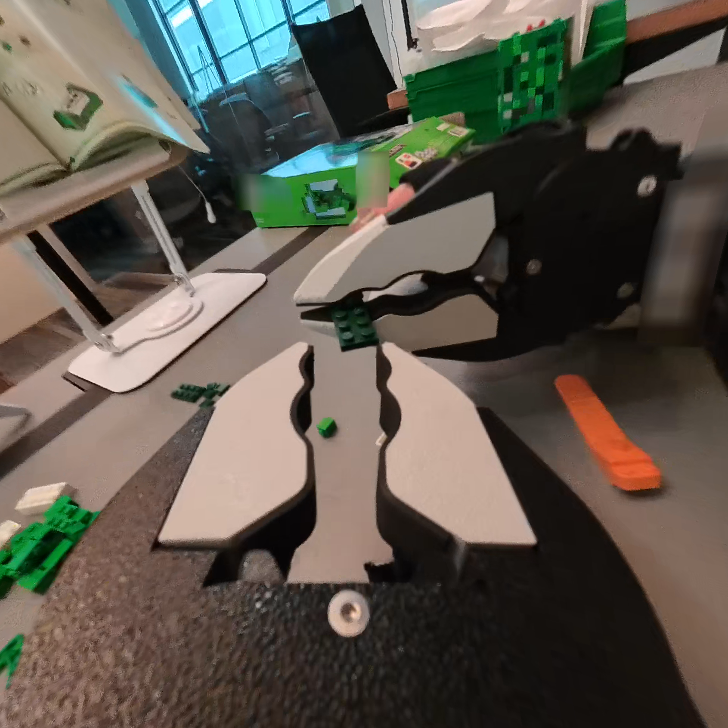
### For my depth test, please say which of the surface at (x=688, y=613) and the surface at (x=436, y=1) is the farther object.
That's the surface at (x=436, y=1).

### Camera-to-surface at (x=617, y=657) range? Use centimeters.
Close to 5.0 centimetres.

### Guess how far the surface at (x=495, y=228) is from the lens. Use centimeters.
I'd estimate 14.4 centimetres.

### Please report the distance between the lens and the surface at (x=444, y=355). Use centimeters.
Estimated at 17.3 centimetres.

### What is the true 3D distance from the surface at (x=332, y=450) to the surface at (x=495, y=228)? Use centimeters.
About 14.9 centimetres apart.

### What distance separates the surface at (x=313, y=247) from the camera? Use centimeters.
Roughly 49.6 centimetres from the viewpoint.

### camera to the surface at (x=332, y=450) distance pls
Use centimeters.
I'd estimate 21.5 centimetres.

